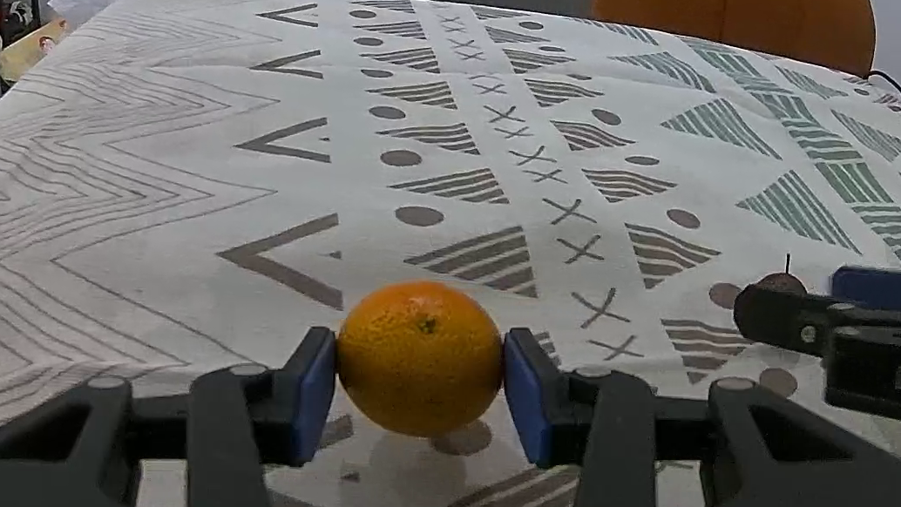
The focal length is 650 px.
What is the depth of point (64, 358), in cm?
17.6
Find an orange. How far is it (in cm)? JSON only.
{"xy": [419, 359], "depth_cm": 14.2}
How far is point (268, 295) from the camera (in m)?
0.21
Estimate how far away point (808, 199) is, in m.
0.32
